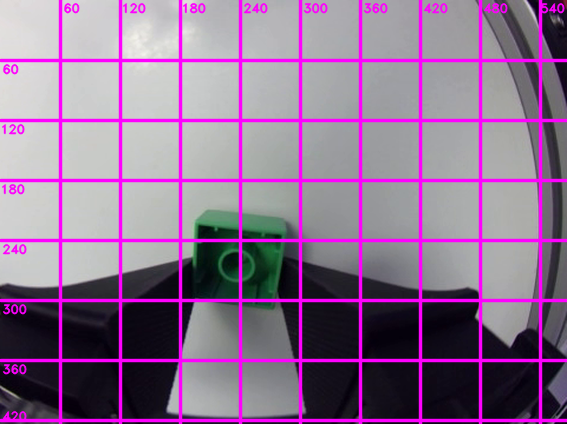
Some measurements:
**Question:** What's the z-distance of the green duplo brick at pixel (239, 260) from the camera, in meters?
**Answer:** About 0.108 m.

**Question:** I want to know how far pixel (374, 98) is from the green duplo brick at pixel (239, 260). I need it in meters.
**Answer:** About 0.089 m.

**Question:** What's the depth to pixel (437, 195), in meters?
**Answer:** About 0.114 m.

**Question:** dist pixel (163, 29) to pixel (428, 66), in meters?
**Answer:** About 0.124 m.

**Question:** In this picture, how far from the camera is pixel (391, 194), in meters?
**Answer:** About 0.112 m.

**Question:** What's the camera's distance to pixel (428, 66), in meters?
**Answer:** About 0.100 m.

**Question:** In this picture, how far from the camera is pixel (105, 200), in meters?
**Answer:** About 0.106 m.

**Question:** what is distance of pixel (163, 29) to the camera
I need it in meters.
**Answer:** About 0.090 m.

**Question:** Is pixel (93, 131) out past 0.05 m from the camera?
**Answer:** Yes.

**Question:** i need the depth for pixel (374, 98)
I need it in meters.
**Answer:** About 0.103 m.

